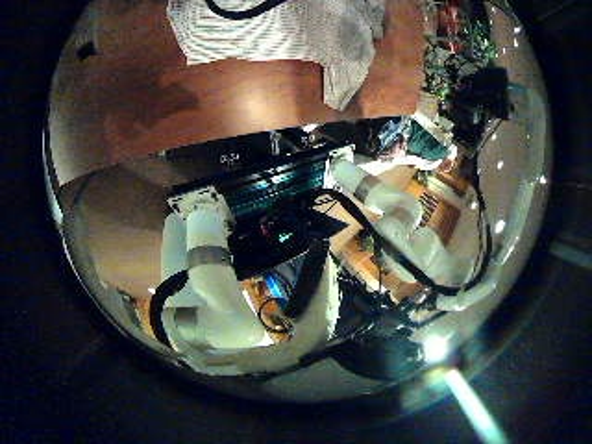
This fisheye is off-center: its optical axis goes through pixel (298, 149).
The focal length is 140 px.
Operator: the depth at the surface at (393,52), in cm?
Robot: 33.8 cm
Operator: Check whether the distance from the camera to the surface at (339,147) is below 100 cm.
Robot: yes
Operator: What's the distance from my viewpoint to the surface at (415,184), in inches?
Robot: 168.4 in
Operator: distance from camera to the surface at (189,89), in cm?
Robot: 16.0 cm
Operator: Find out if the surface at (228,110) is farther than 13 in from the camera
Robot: no
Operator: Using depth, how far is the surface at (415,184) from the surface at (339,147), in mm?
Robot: 5946 mm
